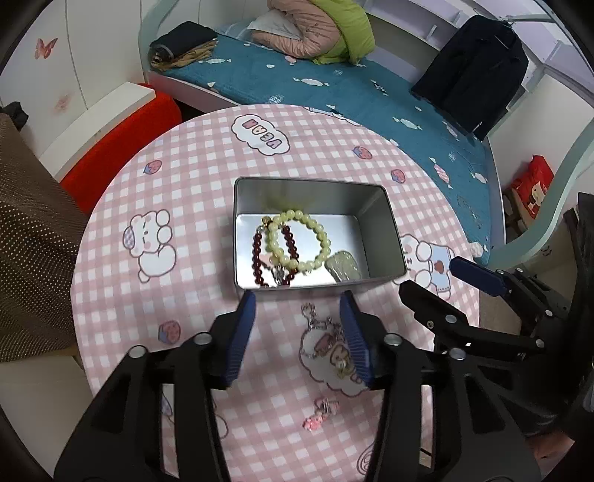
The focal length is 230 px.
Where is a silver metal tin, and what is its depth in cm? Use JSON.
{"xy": [355, 215], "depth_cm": 26.9}
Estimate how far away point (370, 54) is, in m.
1.208
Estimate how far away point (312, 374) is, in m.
0.194
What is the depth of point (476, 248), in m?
0.677
